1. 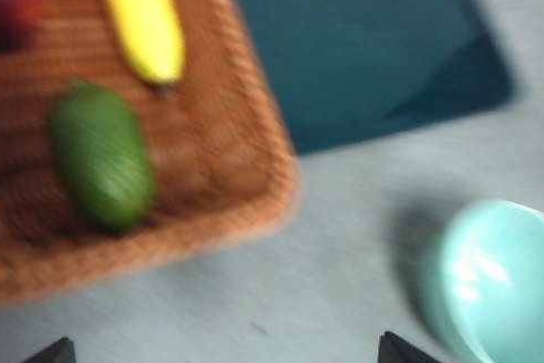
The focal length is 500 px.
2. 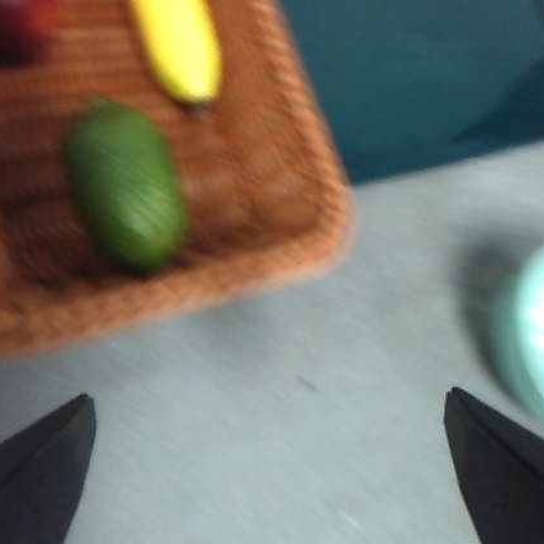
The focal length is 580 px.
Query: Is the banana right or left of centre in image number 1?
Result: Left
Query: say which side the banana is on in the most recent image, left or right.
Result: Left
